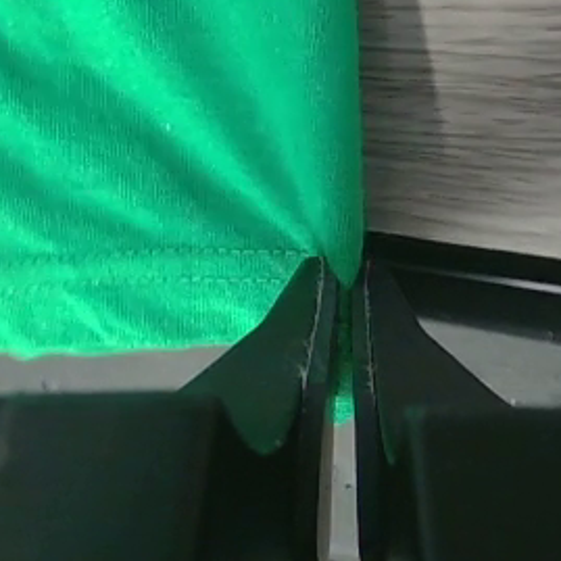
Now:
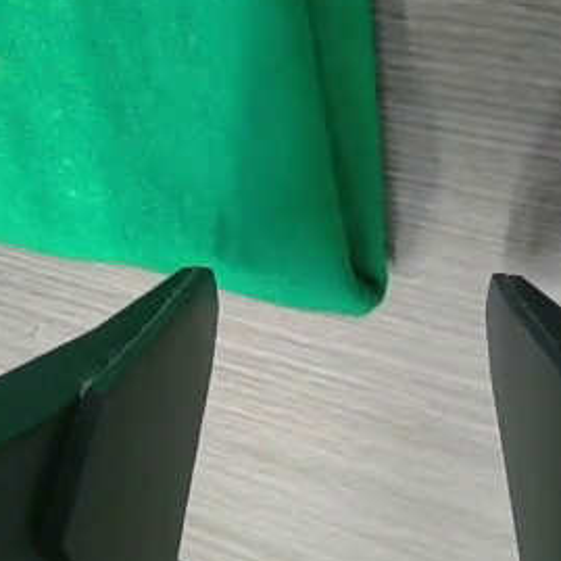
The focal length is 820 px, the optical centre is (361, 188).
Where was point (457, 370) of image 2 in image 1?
out of view
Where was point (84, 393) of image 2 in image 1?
on the gripper
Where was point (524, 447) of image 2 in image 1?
on the gripper
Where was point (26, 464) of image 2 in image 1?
on the gripper
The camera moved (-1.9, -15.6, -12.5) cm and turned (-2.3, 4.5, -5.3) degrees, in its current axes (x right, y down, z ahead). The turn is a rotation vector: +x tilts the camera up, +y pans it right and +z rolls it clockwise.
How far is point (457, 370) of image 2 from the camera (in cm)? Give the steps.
Same point in image 1: out of view, so can't triangulate
Depth ≈ 17.9 cm
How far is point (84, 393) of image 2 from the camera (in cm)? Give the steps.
Same point in image 1: it moves with the camera, so can't triangulate
Depth ≈ 8.6 cm
